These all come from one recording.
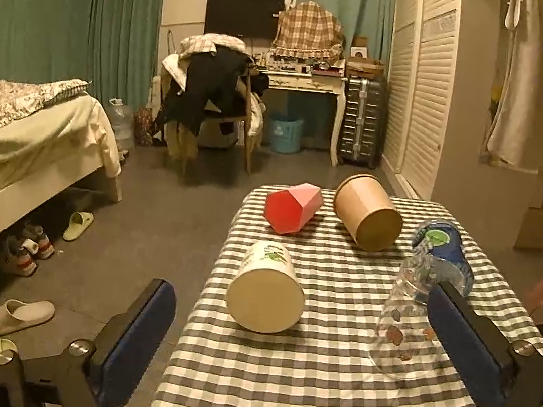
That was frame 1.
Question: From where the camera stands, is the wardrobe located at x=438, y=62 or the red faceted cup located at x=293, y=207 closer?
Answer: Out of the wardrobe located at x=438, y=62 and the red faceted cup located at x=293, y=207, closest to the camera is the red faceted cup.

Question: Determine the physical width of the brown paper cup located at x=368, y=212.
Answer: The true width of the brown paper cup located at x=368, y=212 is 7.5 centimeters.

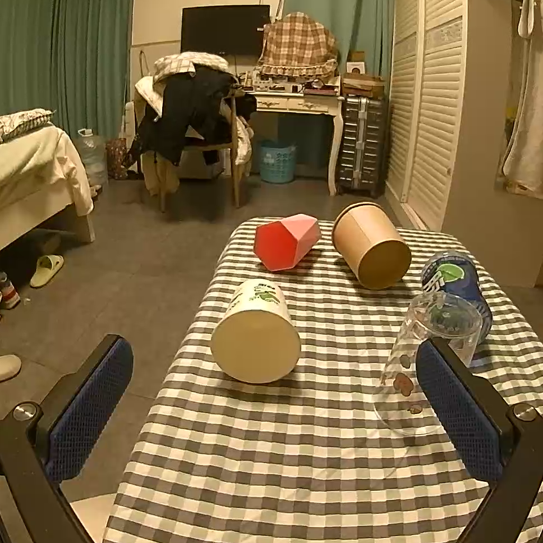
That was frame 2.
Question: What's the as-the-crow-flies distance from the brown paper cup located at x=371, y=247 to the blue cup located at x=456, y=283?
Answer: The 3D distance between the brown paper cup located at x=371, y=247 and the blue cup located at x=456, y=283 comes to 11.0 centimeters.

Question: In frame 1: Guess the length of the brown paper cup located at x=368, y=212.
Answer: Based on the photo, the length of the brown paper cup located at x=368, y=212 is estimated at 12.1 centimeters.

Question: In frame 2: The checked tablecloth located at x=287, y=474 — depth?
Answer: From where the picture was taken, the checked tablecloth located at x=287, y=474 is about 19.5 centimeters away.

